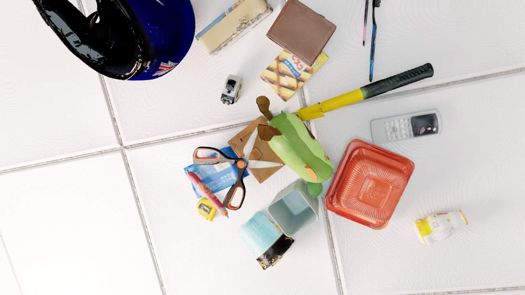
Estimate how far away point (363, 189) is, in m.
0.810
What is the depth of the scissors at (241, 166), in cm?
87.5
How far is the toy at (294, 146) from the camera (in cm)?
80.5
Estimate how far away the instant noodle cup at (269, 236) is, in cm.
93.1
